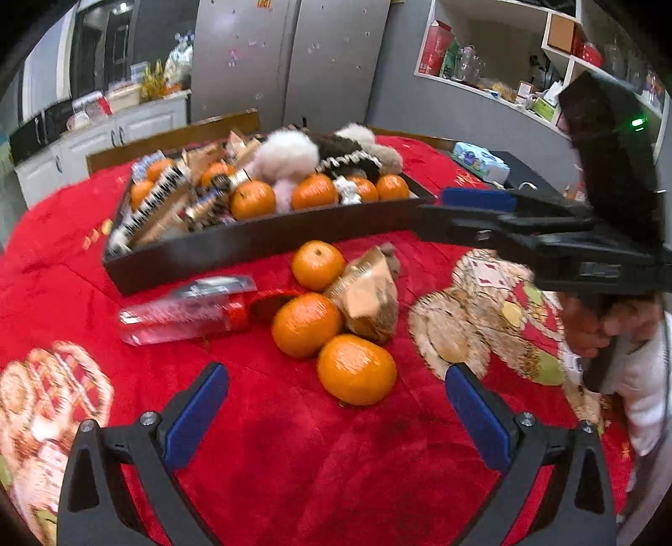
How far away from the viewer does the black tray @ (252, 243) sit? about 19 centimeters
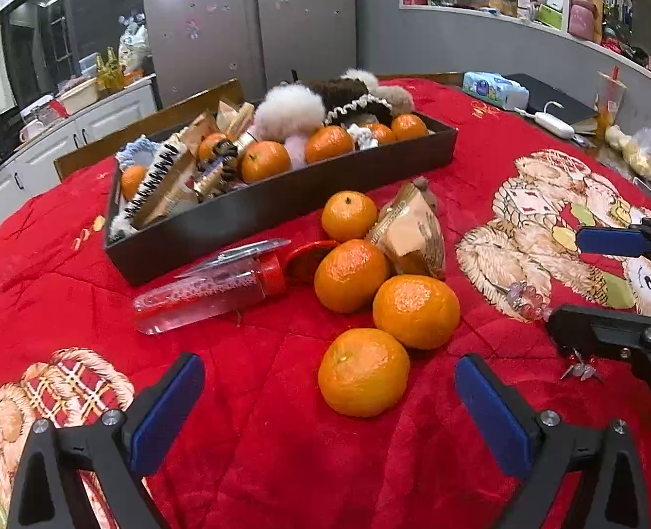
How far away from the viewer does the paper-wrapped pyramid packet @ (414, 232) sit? about 15 centimeters
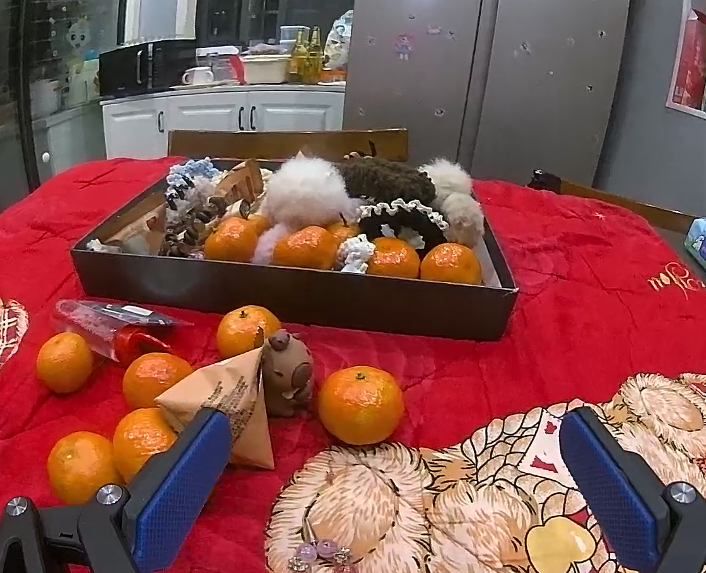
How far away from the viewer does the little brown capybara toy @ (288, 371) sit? about 17 centimeters
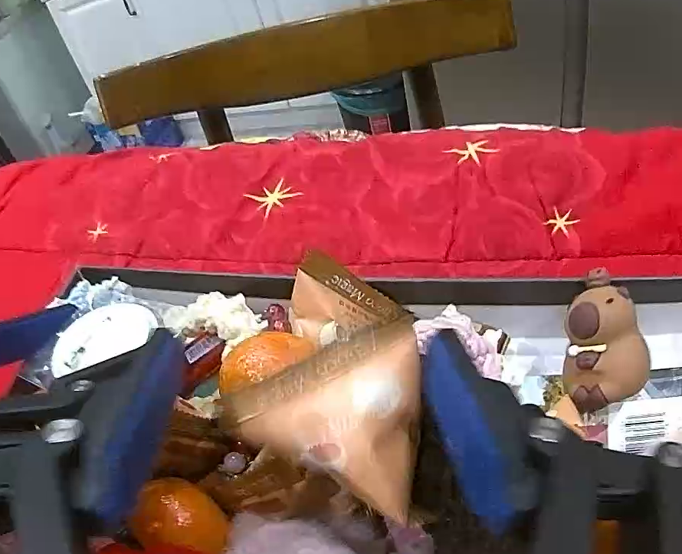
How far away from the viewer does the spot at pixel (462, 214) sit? about 25 centimeters
